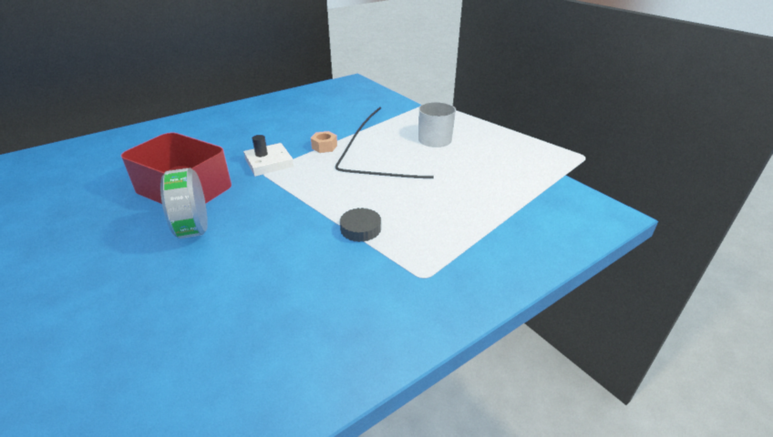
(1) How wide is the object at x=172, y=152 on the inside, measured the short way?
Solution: ~8.8 cm
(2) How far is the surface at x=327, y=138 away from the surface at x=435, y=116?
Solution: ~19.6 cm
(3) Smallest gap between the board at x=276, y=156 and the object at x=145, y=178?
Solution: ~3.7 cm
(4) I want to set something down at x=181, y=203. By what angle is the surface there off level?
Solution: ~58°
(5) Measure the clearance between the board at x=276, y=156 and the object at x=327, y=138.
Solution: ~4.7 cm
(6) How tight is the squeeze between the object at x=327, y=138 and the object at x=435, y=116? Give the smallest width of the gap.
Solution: ~14.2 cm
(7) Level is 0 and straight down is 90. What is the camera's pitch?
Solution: ~36°
